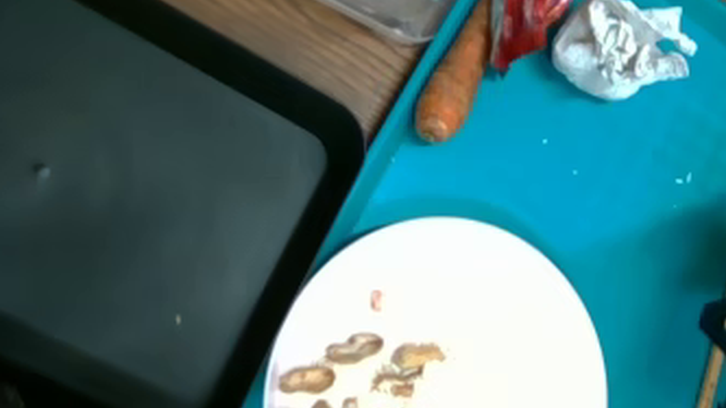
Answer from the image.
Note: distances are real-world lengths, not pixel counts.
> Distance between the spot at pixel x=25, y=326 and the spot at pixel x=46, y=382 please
3 centimetres
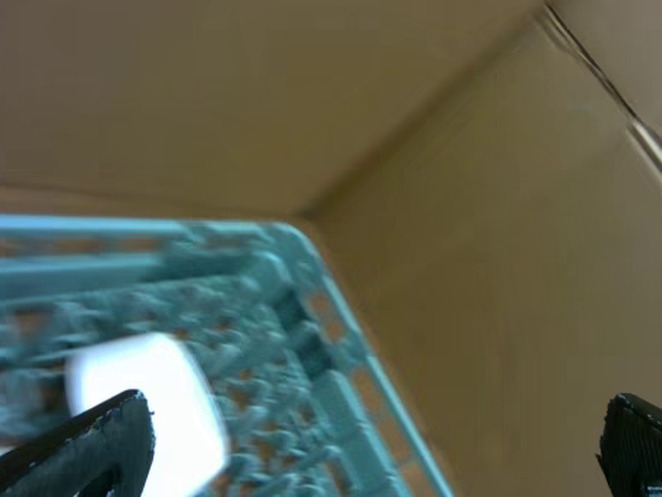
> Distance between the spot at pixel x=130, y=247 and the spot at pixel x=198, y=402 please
14 centimetres
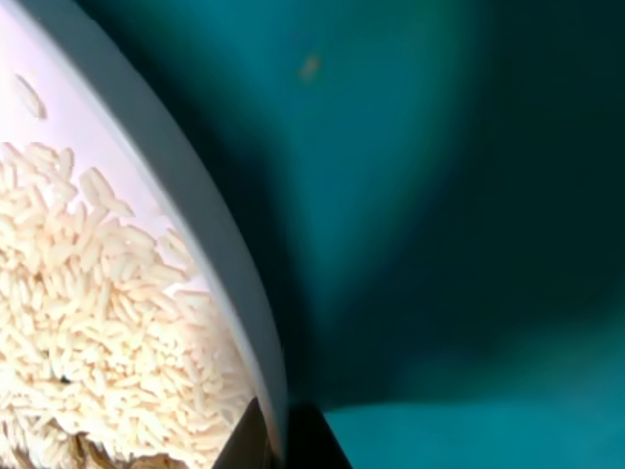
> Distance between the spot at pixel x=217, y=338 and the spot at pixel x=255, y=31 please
5 centimetres
